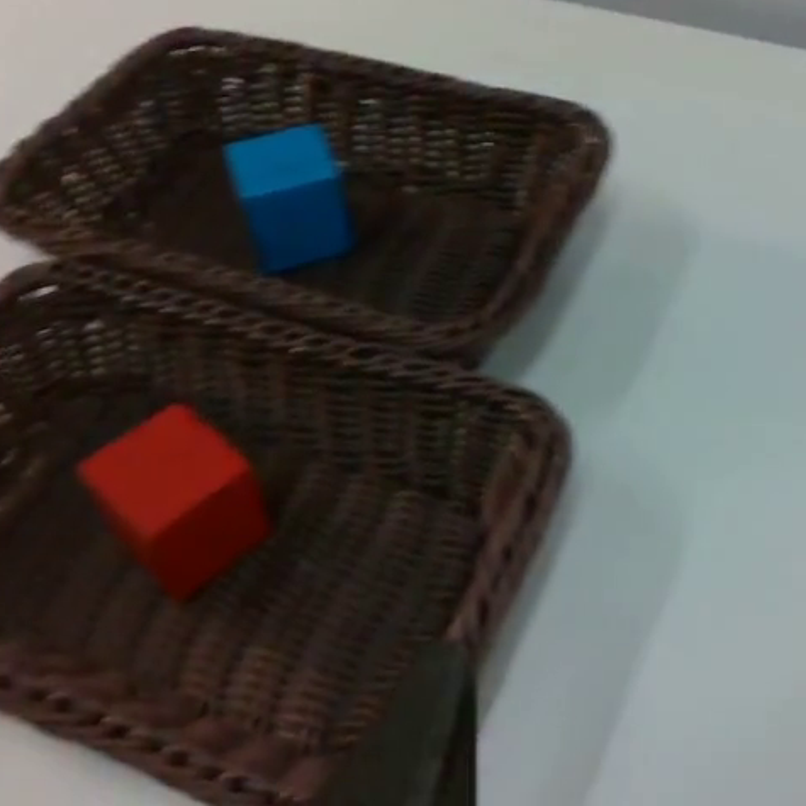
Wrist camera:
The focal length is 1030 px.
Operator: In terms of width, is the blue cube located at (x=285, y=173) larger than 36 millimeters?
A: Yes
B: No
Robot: A
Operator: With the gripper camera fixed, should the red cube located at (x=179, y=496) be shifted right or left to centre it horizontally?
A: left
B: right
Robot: B
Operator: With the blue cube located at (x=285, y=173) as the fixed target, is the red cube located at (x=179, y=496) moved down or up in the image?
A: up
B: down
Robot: A
